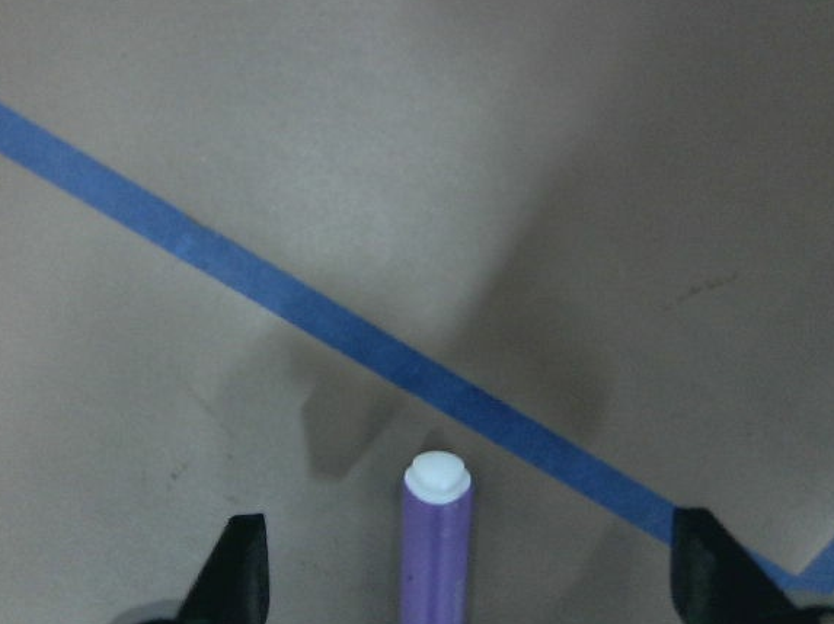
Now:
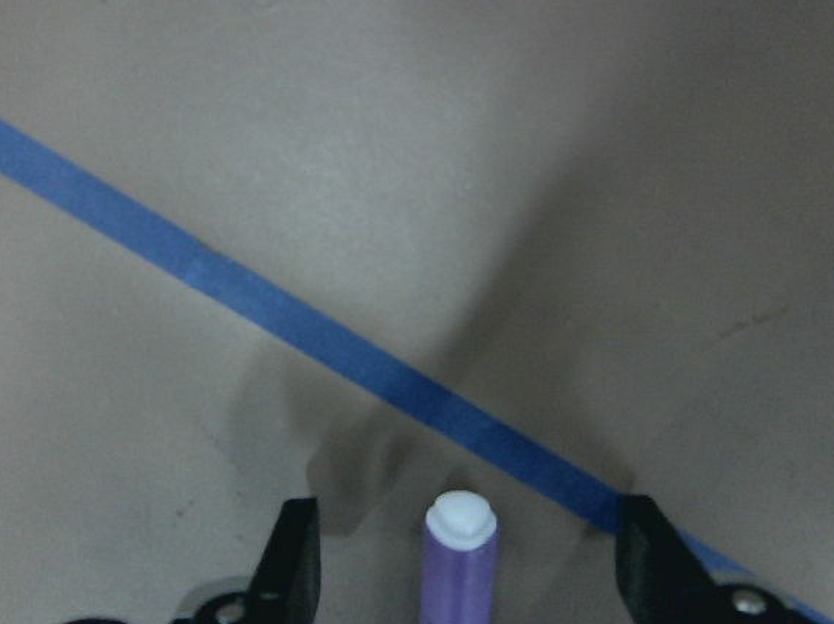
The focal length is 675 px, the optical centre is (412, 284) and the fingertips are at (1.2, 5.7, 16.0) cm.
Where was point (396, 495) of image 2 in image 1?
[379, 454]
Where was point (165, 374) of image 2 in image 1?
[158, 343]
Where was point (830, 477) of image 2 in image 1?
[784, 436]
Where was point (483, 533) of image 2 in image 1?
[458, 488]
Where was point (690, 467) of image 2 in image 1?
[653, 427]
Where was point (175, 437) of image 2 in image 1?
[167, 403]
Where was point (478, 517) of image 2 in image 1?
[453, 474]
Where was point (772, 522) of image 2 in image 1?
[732, 479]
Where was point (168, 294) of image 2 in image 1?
[159, 267]
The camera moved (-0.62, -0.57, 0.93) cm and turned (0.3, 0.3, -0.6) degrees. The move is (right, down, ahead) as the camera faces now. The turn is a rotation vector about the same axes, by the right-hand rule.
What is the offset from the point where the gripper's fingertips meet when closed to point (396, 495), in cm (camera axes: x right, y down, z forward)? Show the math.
In image 1: (379, 454)
Lens distortion: small
With the camera's turn undone = (379, 454) rotated by (-0.3, -0.3, 0.6) degrees = (374, 457)
Disparity in y = 457 - 495 = -38 px
Pixels from centre = 457 - 284 = 173 px
Depth = (focal length * move down - pixels from centre * move ahead) / disparity = (675 * (-0.57) - 173 * 0.93) / (-38) = (-384.75 - 160.89) / (-38) = -545.64 / (-38) = 14.4 cm
Right of the camera = (x - centre x) * depth / focal length = (396 - 412) * 14.4 / 675 = -0.3 cm
Down from the camera = (y - centre y) * depth / focal length = (495 - 284) * 14.4 / 675 = 4.5 cm
Offset = (right, down, depth) - fingertips = (-0.3, 4.5, 14.4) - (1.2, 5.7, 16.0) = (-1.5, -1.2, -1.6) cm
Would closing now pinch that exact spot? maybe
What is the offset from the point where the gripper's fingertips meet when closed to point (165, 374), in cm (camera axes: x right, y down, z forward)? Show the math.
In image 1: (158, 343)
Lens distortion: small
With the camera's turn undone = (158, 343) rotated by (-0.3, -0.3, 0.6) degrees = (153, 344)
Disparity in y = 344 - 374 = -30 px
Pixels from centre = 344 - 284 = 60 px
Depth = (focal length * move down - pixels from centre * move ahead) / disparity = (675 * (-0.57) - 60 * 0.93) / (-30) = (-384.75 - 55.8) / (-30) = -440.55 / (-30) = 14.7 cm
Right of the camera = (x - centre x) * depth / focal length = (165 - 412) * 14.7 / 675 = -5.4 cm
Down from the camera = (y - centre y) * depth / focal length = (374 - 284) * 14.7 / 675 = 2.0 cm
Offset = (right, down, depth) - fingertips = (-5.4, 2.0, 14.7) - (1.2, 5.7, 16.0) = (-6.6, -3.7, -1.3) cm
Would closing now pinch that exact spot? no
